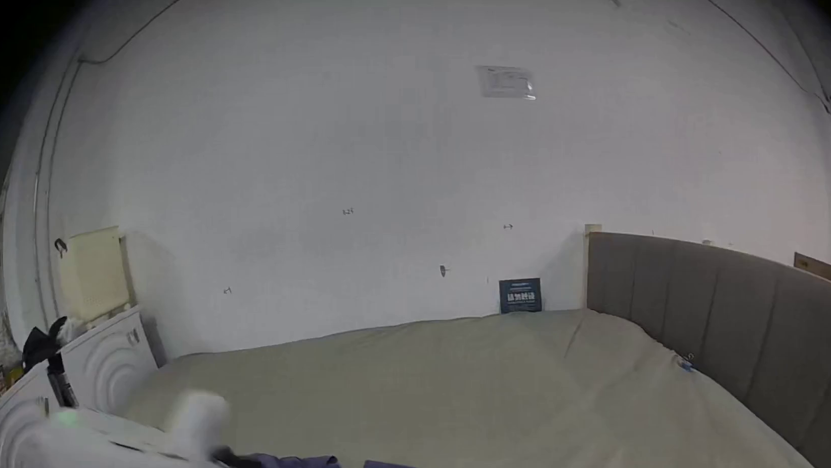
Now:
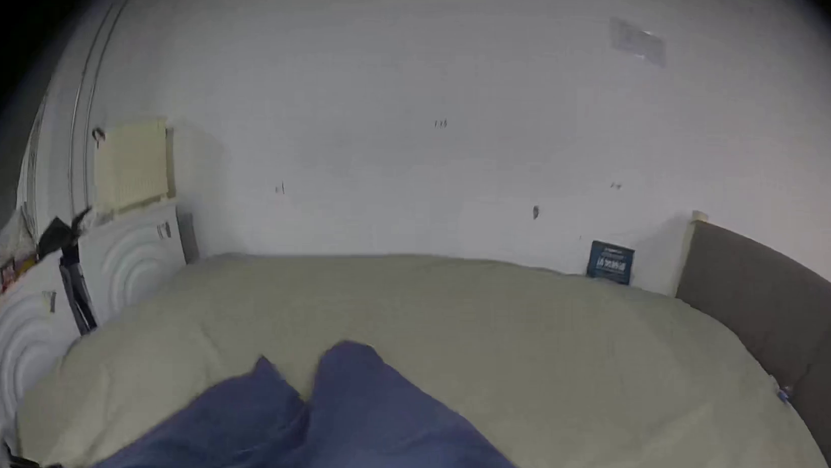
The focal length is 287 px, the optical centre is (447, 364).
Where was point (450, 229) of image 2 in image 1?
[374, 302]
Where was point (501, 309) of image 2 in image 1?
[413, 365]
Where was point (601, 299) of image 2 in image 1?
[506, 333]
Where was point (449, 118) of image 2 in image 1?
[354, 206]
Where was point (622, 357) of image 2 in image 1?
[511, 380]
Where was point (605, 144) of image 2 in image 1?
[490, 193]
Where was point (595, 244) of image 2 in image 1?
[502, 283]
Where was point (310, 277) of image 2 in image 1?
[264, 367]
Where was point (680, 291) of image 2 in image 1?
[588, 301]
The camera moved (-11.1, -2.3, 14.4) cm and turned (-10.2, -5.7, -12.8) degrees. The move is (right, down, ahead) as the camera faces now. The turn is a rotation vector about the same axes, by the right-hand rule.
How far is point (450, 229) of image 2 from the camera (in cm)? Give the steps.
Same point in image 1: (374, 302)
Lens distortion: too large to triangulate
Estimated depth: about 92.8 cm
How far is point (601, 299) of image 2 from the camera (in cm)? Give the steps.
Same point in image 1: (506, 333)
Lens distortion: too large to triangulate
Estimated depth: about 68.8 cm
